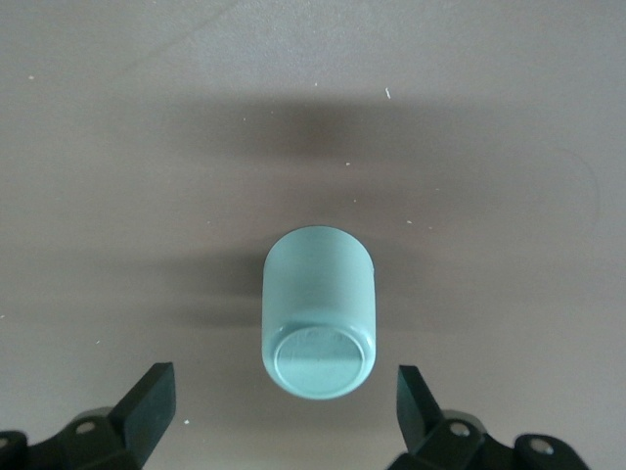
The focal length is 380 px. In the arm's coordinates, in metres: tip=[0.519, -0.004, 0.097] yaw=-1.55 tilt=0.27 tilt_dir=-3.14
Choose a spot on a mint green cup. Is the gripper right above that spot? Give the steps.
Mint green cup: pixel (319, 307)
Spot straight below the gripper: (292, 351)
Offset right in the picture ~ 0.013 m
Offset up in the picture ~ 0.020 m
Picture right, in the arm's axes = (cos(yaw), sin(yaw)) = (cos(-1.55), sin(-1.55)) = (0.021, -1.000)
Picture up, in the arm's axes = (-sin(yaw), cos(yaw)) = (1.000, 0.021)
Move = offset right * picture right + offset up * picture up = 0.013 * (0.021, -1.000) + 0.020 * (1.000, 0.021) = (0.020, -0.013) m
Goal = tip + move = (0.519, -0.004) + (0.020, -0.013) = (0.539, -0.017) m
Length of the move = sqrt(0.020**2 + (-0.013)**2) = 0.024 m
Lined up (within 0.02 m)? 0.024 >= 0.02, so no
